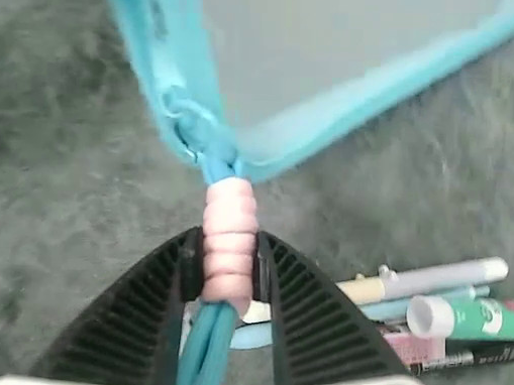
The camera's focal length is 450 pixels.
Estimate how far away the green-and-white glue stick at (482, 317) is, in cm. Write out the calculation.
True size ≈ 2.0 cm
Edge pixels: (482, 338), (483, 298)
Size in the image = √((483 - 482)² + (338 - 298)²) = 40 px
Depth = focal length · true size / size in the image = 450 · 2.0 / 40 = 22.5 cm
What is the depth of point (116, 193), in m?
0.217
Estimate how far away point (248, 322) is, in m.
0.222
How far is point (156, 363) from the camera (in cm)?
8.6
